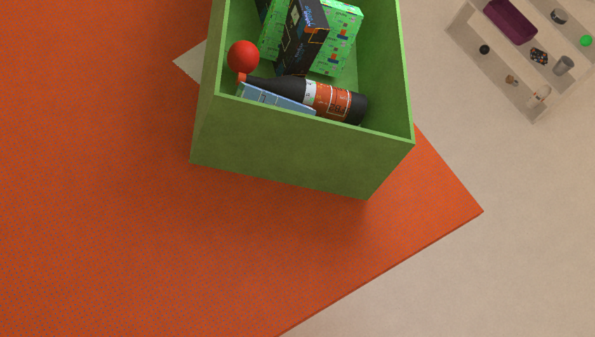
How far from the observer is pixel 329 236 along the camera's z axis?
4.161 feet

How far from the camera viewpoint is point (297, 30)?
4.420 ft

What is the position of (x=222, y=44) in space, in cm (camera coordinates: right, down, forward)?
(-14.2, -23.3, 115.0)

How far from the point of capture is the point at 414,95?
3.080 metres

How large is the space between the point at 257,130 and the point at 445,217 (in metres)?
0.520

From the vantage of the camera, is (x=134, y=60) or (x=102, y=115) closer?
(x=102, y=115)

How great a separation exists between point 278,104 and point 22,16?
0.581 m

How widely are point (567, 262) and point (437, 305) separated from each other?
2.604 ft

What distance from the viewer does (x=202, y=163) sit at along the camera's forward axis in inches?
49.18

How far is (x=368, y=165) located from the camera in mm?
1244

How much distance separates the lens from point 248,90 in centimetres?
123.6

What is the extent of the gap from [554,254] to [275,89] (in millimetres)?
1985

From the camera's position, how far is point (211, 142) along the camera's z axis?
1189 millimetres

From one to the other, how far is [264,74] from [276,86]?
10.7cm

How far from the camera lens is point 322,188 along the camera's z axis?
51.83 inches

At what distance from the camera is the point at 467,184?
286.3 centimetres

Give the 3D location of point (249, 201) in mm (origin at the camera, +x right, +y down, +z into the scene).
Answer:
(-98, 68, 1247)

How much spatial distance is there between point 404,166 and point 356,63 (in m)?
0.316

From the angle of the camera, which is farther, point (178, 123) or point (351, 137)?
point (178, 123)

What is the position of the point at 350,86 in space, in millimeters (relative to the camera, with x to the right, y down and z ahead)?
(133, -205, 1533)
